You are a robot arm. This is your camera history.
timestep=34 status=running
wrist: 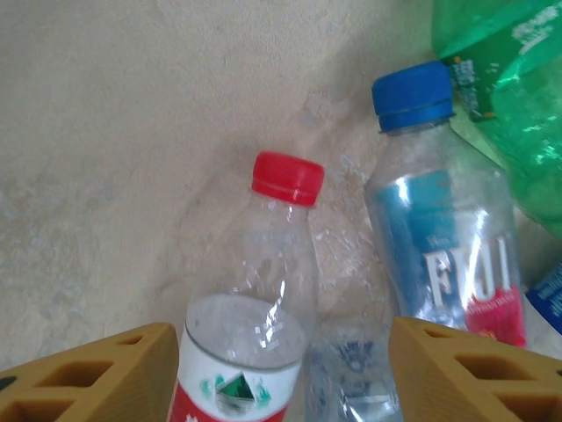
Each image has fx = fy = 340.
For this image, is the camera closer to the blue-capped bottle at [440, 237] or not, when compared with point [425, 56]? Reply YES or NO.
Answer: YES
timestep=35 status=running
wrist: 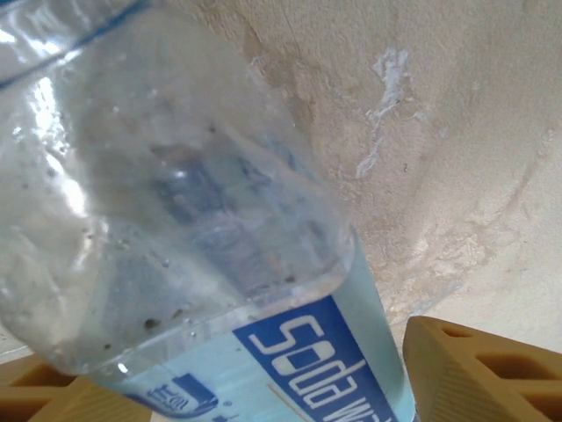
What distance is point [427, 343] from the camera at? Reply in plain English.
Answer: The photo places point [427, 343] at a depth of 8.0 cm.
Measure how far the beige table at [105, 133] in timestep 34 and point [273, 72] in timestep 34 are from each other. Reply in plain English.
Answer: The beige table at [105, 133] in timestep 34 and point [273, 72] in timestep 34 sit about 9.4 cm from each other.
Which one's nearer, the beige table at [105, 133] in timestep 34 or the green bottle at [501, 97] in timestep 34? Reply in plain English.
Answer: Of the beige table at [105, 133] in timestep 34 and the green bottle at [501, 97] in timestep 34, the camera is closer to the green bottle.
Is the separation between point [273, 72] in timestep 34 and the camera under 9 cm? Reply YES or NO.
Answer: NO
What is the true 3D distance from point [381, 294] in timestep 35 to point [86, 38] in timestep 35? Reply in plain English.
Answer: From point [381, 294] in timestep 35 to point [86, 38] in timestep 35 it is 14.4 cm.
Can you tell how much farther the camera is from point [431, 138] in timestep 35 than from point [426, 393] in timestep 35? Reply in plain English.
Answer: The distance from the camera to point [431, 138] in timestep 35 minus the distance to point [426, 393] in timestep 35 comes out to 2.9 cm.
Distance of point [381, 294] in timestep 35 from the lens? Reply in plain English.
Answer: The distance between the camera and point [381, 294] in timestep 35 comes out to 15.7 cm.
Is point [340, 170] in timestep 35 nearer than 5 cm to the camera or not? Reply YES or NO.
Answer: NO
